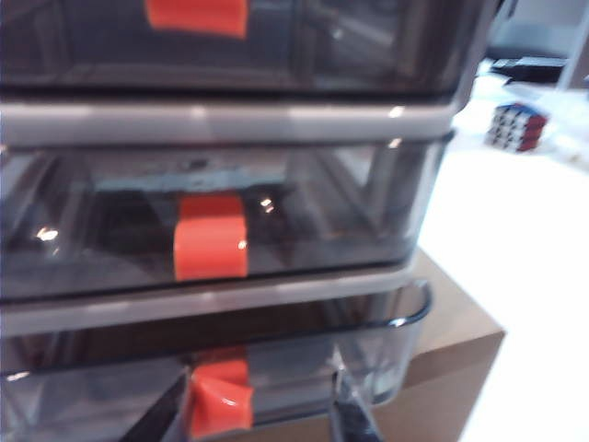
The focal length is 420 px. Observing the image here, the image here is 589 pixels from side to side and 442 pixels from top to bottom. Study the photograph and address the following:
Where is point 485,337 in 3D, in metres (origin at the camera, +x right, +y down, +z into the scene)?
(0.080, 0.051, 0.184)

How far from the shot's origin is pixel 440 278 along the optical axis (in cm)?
21.9

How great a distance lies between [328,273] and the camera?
12.7 cm

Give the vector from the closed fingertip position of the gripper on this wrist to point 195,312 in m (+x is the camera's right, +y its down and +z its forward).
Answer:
(-0.020, -0.013, 0.020)

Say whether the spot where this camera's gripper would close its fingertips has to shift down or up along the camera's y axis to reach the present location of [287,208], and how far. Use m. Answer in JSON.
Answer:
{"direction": "up", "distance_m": 0.042}

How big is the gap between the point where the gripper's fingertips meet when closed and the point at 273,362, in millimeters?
37

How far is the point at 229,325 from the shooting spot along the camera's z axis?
12.9 cm

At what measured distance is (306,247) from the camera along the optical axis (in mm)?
120

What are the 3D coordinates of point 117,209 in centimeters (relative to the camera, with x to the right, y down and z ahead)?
(-4.3, -0.3, 9.9)

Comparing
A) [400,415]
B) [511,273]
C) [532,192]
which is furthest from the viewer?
[532,192]

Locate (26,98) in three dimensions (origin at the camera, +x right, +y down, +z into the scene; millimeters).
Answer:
(-54, -24, 82)

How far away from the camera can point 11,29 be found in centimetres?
7.6

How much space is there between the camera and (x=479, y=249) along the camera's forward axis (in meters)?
0.415

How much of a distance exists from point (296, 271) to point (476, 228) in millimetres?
376

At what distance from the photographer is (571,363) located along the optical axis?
0.294 m

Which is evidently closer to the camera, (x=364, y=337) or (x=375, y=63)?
(x=375, y=63)

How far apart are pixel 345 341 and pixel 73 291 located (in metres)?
0.080

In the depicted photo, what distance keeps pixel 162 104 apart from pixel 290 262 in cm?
5.6

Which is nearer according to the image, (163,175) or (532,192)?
(163,175)

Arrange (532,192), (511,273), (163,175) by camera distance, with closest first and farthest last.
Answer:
(163,175) < (511,273) < (532,192)

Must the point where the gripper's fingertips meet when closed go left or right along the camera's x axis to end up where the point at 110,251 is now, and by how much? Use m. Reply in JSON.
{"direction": "left", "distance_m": 0.038}

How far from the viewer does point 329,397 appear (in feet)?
0.479

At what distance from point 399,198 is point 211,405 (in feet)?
0.251

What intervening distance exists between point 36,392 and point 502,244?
41.6cm

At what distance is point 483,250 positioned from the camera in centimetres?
41.4
